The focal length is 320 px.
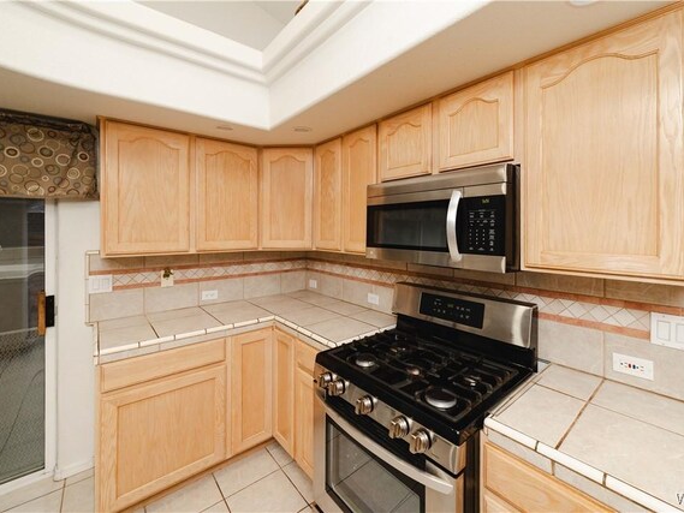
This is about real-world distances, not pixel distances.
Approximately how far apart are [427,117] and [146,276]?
79.5 inches

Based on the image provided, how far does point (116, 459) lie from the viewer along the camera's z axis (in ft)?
5.29

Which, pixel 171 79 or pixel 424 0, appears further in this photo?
pixel 171 79

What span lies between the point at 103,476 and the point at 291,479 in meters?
0.93

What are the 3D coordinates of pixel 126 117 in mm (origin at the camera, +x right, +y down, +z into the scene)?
(-1154, -753, 1789)

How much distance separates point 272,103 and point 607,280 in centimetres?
191

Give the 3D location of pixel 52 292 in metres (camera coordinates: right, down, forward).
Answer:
(-1.69, 0.21, 1.97)

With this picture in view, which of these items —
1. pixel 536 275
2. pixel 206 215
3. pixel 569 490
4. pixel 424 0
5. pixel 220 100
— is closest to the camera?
pixel 569 490

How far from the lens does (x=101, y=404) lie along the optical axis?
62.0 inches

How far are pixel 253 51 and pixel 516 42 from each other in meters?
1.34

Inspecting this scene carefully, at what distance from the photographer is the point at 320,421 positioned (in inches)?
60.0

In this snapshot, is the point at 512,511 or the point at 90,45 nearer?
the point at 512,511

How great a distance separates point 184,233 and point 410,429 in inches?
68.9

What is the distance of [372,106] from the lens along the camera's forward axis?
1613 mm

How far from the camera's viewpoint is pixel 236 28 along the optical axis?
7.66 ft

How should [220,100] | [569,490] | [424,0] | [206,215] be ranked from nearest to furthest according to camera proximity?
[569,490] → [424,0] → [220,100] → [206,215]

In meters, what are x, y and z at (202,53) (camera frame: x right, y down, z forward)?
(-0.69, -1.01, 1.63)

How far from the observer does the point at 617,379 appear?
1162mm

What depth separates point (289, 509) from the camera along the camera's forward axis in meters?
1.69

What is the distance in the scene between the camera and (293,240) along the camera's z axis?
2.42 metres

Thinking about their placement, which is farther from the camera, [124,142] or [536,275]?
[124,142]

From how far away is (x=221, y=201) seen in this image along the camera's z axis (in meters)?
2.23

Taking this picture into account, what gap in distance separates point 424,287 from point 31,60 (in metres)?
1.96
